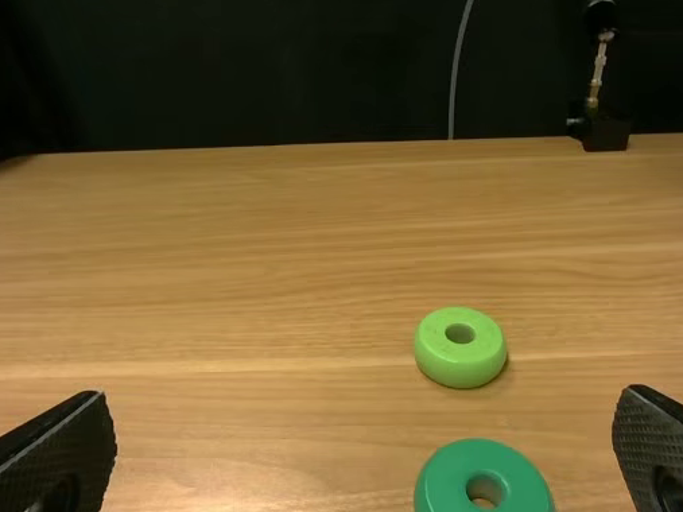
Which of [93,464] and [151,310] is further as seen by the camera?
[151,310]

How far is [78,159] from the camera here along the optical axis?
600 millimetres

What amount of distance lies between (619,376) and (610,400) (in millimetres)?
21

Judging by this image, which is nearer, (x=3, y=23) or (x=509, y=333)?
(x=509, y=333)

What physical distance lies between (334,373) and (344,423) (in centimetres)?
3.6

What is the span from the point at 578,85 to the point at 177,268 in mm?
558

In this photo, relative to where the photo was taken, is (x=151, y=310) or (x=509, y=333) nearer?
(x=509, y=333)

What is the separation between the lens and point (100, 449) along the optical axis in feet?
0.260

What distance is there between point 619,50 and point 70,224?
2.192 feet

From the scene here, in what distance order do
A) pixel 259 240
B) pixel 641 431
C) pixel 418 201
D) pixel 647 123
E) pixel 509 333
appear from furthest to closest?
1. pixel 647 123
2. pixel 418 201
3. pixel 259 240
4. pixel 509 333
5. pixel 641 431

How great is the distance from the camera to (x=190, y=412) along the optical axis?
28.8cm

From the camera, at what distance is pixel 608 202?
46.0cm

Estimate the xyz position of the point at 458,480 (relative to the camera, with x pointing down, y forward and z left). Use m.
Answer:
(0.094, 0.224, -0.049)

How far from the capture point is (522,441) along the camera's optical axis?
26.2cm

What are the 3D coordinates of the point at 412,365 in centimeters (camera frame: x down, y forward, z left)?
(6.3, 30.8, -4.1)

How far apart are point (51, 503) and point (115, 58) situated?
2.353ft

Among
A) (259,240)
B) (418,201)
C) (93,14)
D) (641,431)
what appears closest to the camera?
(641,431)

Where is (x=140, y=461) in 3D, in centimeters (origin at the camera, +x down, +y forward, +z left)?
(10.0, 26.4, 9.8)

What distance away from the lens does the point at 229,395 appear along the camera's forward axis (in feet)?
0.974

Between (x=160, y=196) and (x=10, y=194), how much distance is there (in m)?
0.159

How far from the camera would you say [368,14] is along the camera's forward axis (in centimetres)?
63.9

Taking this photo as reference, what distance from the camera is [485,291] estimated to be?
0.364 metres

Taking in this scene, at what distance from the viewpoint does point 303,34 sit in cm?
65.4
